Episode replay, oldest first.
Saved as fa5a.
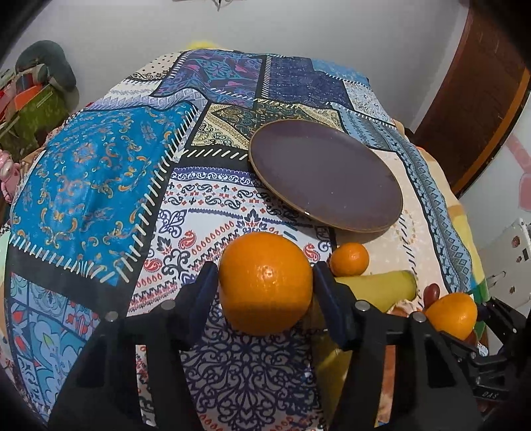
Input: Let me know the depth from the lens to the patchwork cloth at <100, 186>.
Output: 0.153 metres.
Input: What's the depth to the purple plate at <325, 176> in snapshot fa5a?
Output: 0.224 metres.
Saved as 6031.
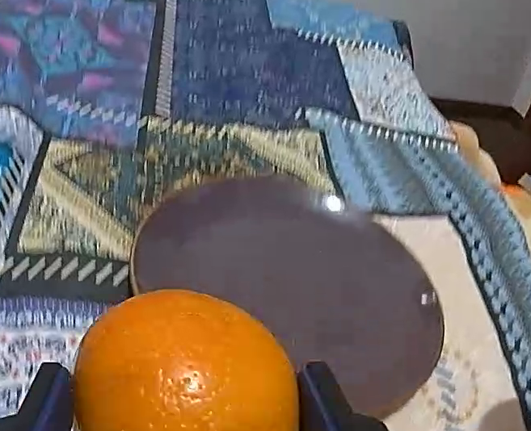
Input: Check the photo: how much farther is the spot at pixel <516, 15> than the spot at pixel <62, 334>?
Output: 1.523 metres.
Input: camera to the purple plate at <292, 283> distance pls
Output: 0.304 metres.
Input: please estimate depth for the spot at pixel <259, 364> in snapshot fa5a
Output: 0.111 metres.
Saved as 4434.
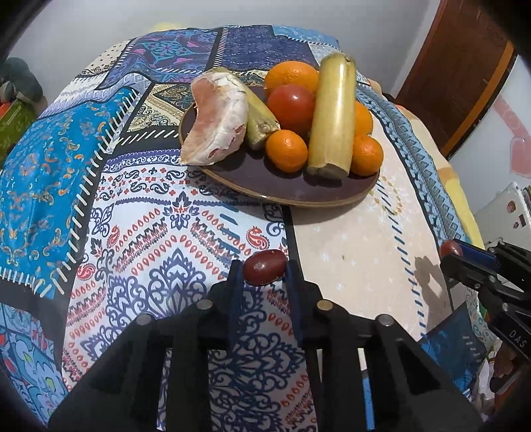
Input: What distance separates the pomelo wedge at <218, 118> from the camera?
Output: 0.120 metres.
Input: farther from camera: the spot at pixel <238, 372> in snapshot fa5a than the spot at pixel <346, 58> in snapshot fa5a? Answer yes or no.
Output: No.
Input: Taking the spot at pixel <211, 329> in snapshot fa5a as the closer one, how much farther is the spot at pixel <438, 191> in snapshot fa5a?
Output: 0.143 metres.
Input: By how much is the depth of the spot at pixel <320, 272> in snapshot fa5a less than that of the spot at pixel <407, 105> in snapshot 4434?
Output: 1.338 metres.
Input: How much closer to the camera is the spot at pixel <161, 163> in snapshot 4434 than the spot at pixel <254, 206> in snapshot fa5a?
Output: 0.036 metres.
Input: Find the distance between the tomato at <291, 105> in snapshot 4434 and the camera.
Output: 0.151 metres.
